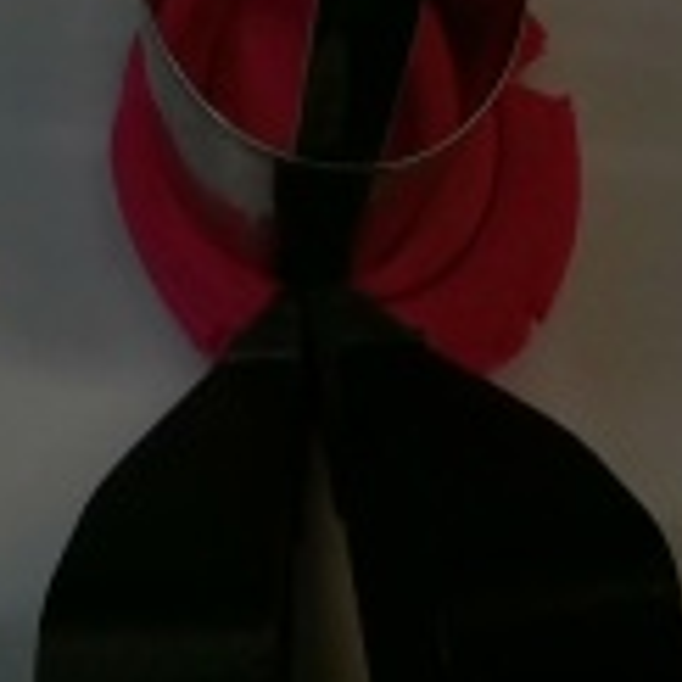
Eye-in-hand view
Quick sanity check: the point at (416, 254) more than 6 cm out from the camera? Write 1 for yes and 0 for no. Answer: 1
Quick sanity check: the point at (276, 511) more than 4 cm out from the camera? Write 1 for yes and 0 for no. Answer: 1
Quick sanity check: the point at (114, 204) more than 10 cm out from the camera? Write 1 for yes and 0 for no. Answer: 1
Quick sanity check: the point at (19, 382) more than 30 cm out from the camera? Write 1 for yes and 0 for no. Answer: 0
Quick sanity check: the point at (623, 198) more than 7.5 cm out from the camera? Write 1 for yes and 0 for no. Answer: 1
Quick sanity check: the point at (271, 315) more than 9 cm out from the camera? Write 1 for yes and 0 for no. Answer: 1
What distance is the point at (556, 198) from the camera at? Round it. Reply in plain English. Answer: Maybe 14 cm.
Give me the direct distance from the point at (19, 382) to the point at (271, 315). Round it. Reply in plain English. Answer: 4 cm or so.
